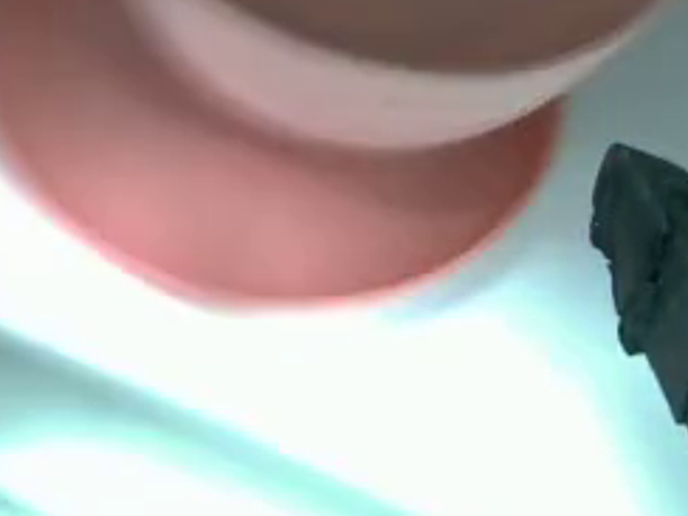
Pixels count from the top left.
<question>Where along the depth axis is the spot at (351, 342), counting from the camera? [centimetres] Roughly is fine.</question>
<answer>23</answer>
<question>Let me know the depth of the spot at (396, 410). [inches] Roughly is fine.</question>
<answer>9</answer>
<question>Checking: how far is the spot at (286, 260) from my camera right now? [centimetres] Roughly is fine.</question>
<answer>22</answer>
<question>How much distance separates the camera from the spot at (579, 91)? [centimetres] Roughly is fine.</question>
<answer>27</answer>
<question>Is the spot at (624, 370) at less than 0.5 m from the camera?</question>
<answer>yes</answer>
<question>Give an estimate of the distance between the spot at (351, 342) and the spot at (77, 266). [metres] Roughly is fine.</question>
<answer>0.07</answer>
